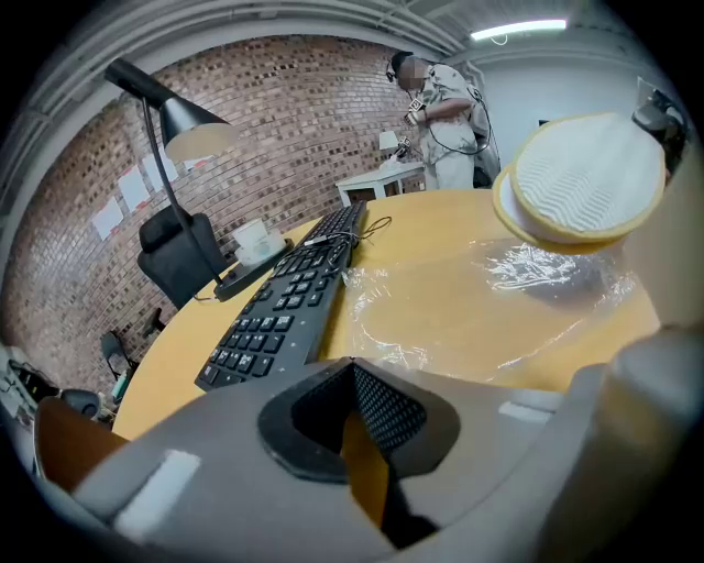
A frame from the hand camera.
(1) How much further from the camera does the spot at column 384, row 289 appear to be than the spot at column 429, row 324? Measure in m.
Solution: Close to 0.032 meters.
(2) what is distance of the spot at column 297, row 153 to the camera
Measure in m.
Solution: 1.157 meters or so.
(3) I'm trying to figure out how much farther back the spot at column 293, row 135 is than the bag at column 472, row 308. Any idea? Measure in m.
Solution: Something like 0.953 meters.
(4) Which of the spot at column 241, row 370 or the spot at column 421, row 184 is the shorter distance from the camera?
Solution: The spot at column 241, row 370 is in front.
